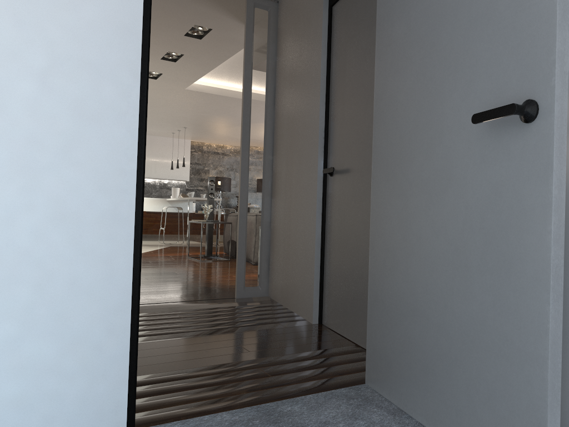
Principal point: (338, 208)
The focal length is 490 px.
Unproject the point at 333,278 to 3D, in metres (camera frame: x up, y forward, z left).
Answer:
(-0.42, 2.97, 0.03)

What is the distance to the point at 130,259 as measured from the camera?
1461 mm

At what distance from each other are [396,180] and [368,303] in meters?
0.53

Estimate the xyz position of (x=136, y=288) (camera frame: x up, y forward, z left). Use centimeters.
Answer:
(-24, 150, 62)

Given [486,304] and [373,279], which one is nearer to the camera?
[486,304]

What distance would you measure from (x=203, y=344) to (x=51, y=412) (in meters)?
1.19

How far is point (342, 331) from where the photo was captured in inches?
111

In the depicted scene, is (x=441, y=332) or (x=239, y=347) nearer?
(x=441, y=332)

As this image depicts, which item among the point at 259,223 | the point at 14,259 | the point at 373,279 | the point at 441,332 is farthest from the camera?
the point at 259,223

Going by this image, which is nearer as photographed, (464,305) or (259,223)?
(464,305)

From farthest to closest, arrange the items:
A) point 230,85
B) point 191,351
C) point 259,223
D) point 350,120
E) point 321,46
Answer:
1. point 230,85
2. point 259,223
3. point 321,46
4. point 350,120
5. point 191,351

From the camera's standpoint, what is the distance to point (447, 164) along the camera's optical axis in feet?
5.07

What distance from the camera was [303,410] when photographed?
1717 millimetres

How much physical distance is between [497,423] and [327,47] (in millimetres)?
2497

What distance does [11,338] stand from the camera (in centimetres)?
130

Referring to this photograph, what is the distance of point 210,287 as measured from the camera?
4.49 meters

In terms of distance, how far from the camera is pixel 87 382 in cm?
140

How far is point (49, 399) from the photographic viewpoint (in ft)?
4.41

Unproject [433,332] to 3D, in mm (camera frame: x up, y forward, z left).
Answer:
(-400, 1585, -307)

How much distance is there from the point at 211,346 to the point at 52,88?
1.55 metres

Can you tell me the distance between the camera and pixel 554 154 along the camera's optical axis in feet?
3.81

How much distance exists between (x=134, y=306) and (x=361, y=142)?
5.07 feet

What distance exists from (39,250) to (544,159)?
4.41 ft
